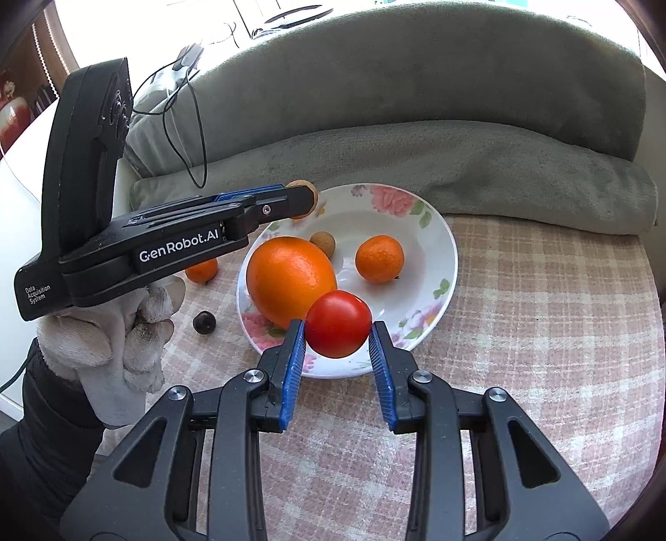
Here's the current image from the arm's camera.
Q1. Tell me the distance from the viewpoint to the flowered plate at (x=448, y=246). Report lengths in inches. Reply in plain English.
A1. I'd estimate 6.8 inches.

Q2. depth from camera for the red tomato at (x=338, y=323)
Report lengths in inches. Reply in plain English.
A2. Depth: 4.2 inches.

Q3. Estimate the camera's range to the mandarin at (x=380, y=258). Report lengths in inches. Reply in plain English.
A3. Approximately 7.2 inches.

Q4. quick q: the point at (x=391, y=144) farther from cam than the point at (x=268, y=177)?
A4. No

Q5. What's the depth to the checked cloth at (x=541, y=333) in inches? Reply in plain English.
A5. Roughly 5.5 inches from the viewpoint.

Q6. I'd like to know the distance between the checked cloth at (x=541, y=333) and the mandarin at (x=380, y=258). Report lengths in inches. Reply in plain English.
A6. Around 5.5 inches, point to point.

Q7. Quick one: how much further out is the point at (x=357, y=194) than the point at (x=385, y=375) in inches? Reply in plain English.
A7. 6.2 inches behind.

